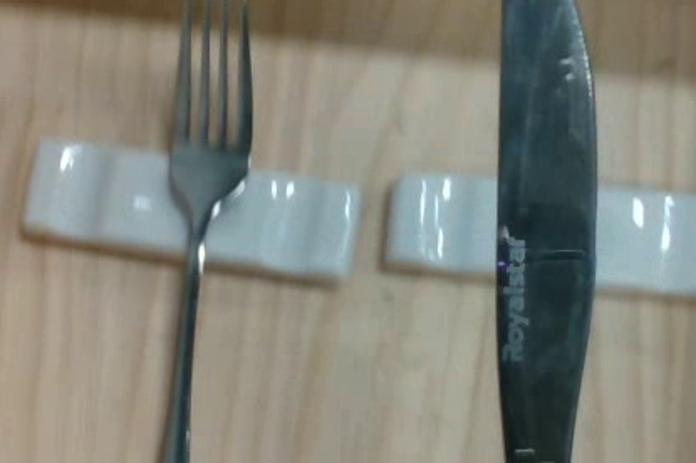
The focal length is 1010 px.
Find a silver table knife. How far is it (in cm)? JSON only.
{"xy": [542, 223], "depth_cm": 17.5}
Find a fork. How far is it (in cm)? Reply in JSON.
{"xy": [192, 327], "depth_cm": 35.5}
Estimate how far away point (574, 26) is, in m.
0.171
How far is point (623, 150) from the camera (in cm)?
36.1
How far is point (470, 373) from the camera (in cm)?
35.3
